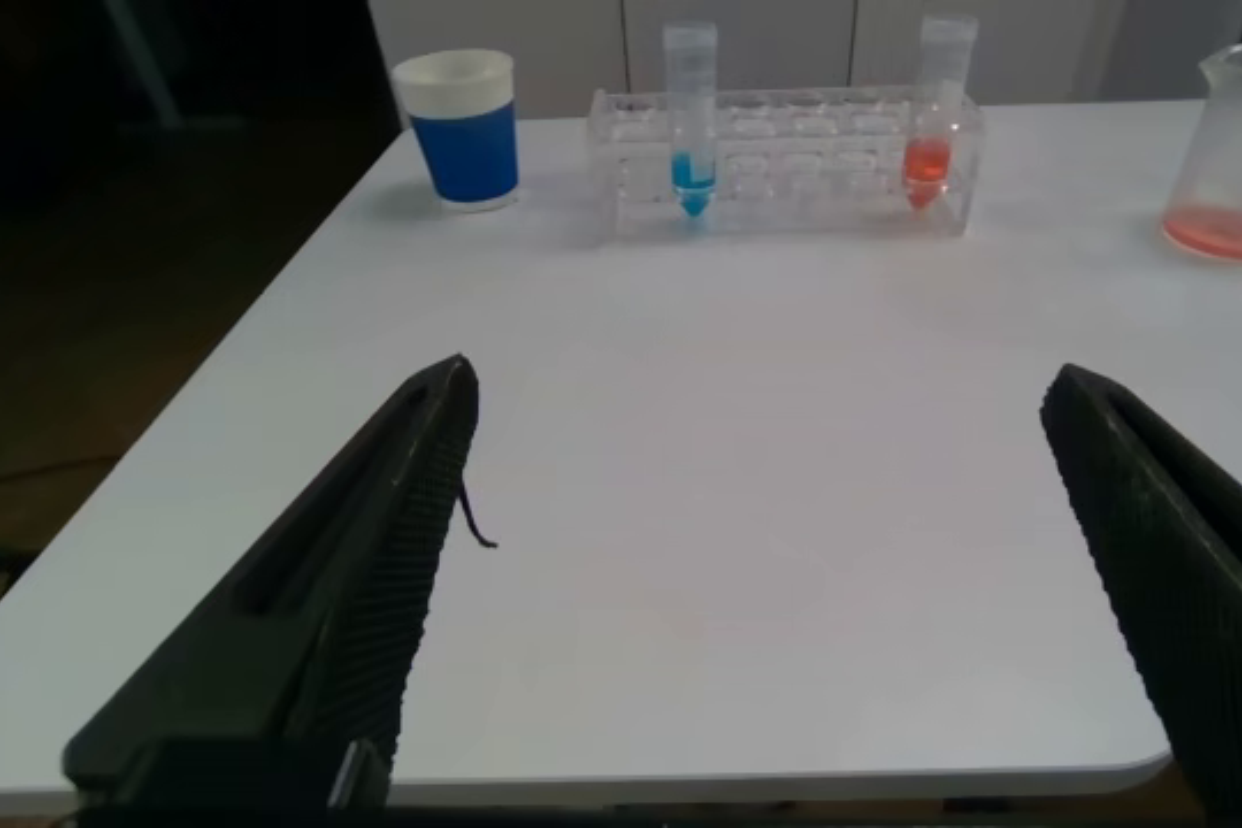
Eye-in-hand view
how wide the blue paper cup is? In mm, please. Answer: 62 mm
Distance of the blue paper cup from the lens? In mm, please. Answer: 460 mm
